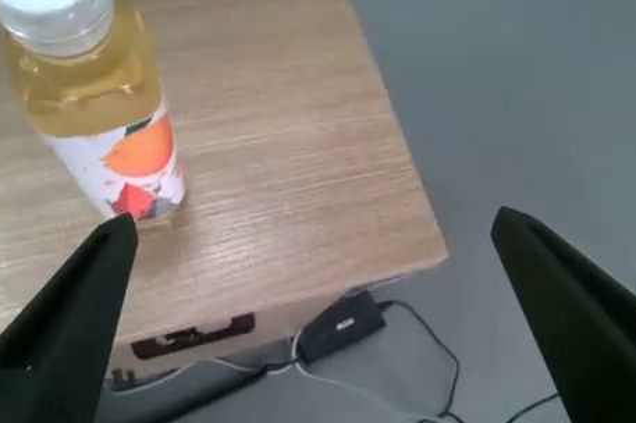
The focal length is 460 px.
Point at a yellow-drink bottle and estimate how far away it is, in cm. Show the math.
Pixel: (91, 113)
Edge pixels: (30, 121), (162, 86)
Size in pixels = √((162 − 30)² + (121 − 86)²) = 137 px
Real size ≈ 5.8 cm
Depth = focal length × real size / size in pixels = 460 × 5.8 / 137 = 19.5 cm
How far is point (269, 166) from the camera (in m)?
0.354
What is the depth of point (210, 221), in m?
0.334
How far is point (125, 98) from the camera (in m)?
0.193
